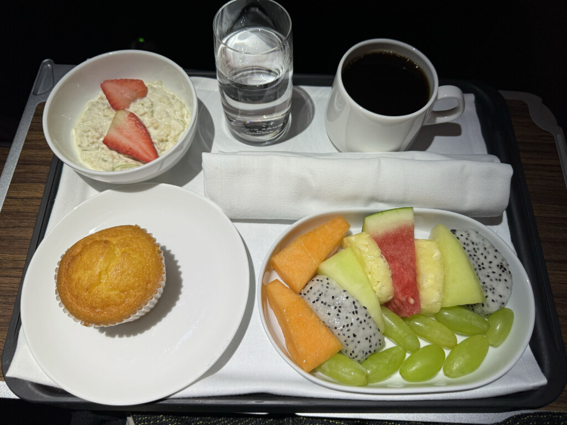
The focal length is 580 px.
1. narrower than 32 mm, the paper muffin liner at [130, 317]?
No.
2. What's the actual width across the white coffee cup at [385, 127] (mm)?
109
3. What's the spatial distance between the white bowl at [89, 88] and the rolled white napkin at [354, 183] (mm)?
236
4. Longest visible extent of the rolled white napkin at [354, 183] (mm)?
238
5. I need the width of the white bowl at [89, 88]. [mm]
128
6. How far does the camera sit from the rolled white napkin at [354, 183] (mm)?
452
